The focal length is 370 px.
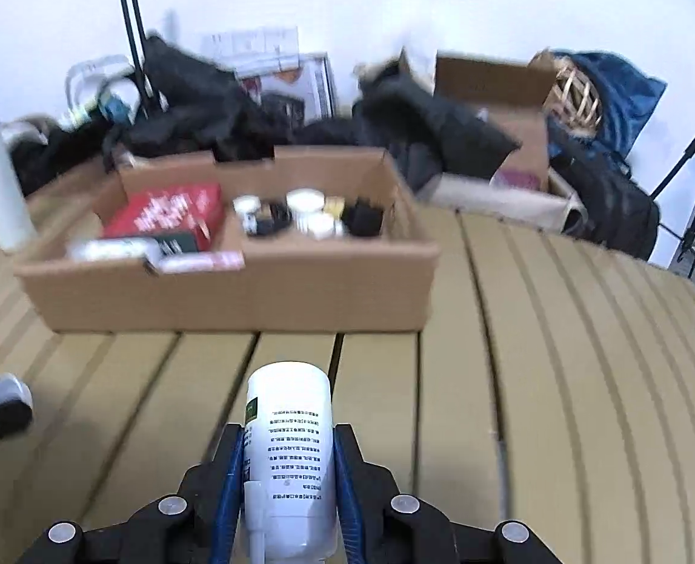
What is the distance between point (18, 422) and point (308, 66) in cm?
84.2

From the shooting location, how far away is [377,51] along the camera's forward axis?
0.771m

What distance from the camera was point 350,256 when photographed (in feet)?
0.725

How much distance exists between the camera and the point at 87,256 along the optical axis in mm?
254

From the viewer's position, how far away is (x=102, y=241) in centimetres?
27.5

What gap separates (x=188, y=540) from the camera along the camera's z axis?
0.194 feet

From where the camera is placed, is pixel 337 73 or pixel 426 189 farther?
pixel 337 73

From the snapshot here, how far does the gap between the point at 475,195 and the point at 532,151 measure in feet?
0.658

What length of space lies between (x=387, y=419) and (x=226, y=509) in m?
0.153

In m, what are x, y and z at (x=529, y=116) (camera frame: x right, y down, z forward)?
(0.314, -0.286, 0.532)

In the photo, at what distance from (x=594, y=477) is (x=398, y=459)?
139 millimetres

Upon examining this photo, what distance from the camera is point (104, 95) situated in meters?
0.633

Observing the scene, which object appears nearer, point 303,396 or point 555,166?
point 303,396

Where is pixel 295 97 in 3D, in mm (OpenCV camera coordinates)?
(-101, -429, 781)

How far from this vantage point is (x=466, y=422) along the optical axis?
8.37 inches

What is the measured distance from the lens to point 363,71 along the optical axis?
2.250ft

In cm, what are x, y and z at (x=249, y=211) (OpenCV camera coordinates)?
(-10.0, -7.6, 37.8)

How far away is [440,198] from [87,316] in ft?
1.353

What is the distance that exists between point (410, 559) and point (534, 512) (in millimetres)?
161

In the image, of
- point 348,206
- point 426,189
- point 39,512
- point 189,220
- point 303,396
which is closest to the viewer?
point 303,396

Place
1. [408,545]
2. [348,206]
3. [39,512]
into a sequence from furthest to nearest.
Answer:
[348,206] → [39,512] → [408,545]

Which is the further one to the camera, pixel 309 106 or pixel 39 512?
pixel 309 106

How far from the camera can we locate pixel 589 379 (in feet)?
0.804
